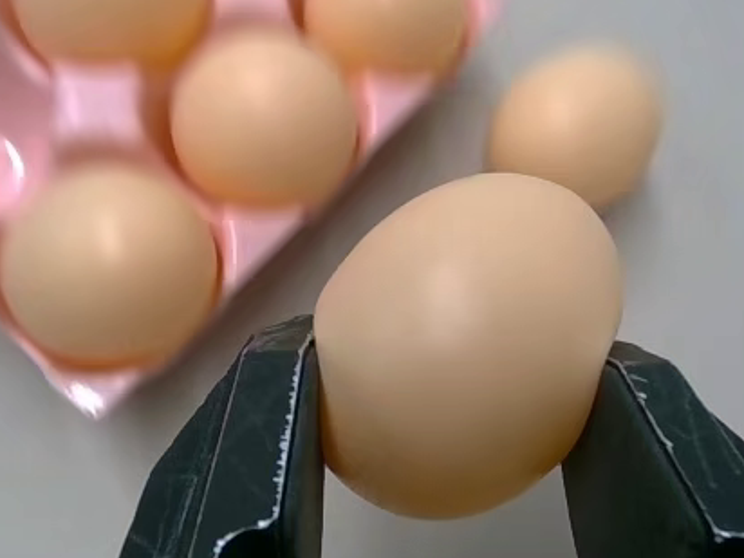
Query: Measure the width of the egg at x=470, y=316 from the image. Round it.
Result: 4 cm
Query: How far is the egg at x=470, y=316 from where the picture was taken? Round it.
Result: 8 cm
